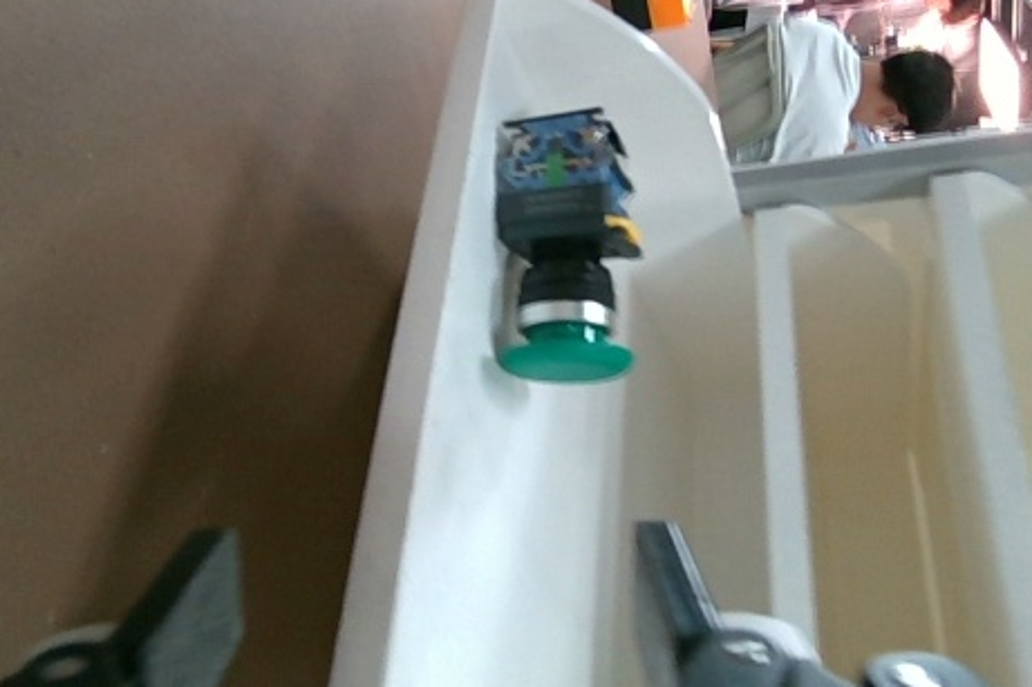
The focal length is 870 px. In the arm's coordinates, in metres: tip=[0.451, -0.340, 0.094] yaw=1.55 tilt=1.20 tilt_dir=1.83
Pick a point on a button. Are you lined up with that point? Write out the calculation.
Button: pixel (558, 245)
Spot straight below the gripper: (48, 531)
Offset right in the picture ≈ 0.084 m
Offset up in the picture ≈ 0.073 m
Picture right, in the arm's axes = (cos(yaw), sin(yaw)) = (cos(1.55), sin(1.55)) = (0.021, 1.000)
Picture up, in the arm's axes = (-sin(yaw), cos(yaw)) = (-1.000, 0.021)
Move = offset right × picture right + offset up × picture up = 0.084 × (0.021, 1.000) + 0.073 × (-1.000, 0.021) = (-0.071, 0.086) m
Target = tip + move = (0.451, -0.340) + (-0.071, 0.086) = (0.380, -0.254) m
Length of the move = √((-0.071)² + 0.086²) = 0.112 m
Lined up (within 0.02 m)? 0.112 ≥ 0.02, so no
